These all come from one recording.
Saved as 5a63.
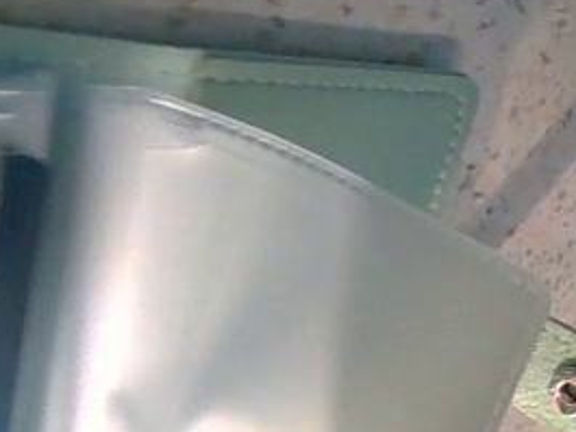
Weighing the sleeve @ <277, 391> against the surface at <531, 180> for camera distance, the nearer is the sleeve @ <277, 391>.
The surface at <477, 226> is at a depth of 17.9 centimeters.
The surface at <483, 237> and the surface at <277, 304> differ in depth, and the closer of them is the surface at <277, 304>.
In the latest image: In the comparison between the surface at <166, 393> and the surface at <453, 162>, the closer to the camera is the surface at <166, 393>.
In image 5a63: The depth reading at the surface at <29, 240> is 10.2 centimeters.
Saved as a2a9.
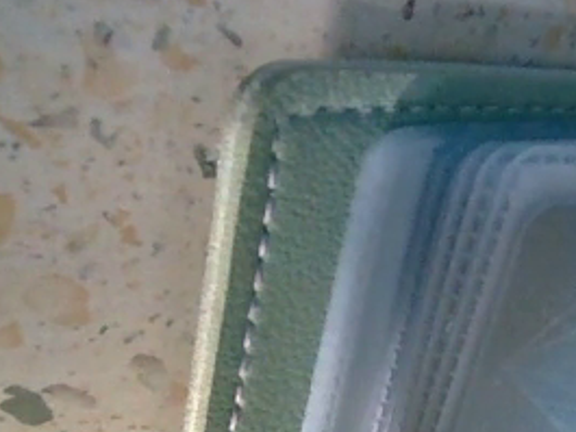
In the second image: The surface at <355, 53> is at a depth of 7.4 centimeters.
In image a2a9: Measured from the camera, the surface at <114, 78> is 6.6 centimeters away.
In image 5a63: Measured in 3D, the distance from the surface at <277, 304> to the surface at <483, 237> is 9.7 centimeters.
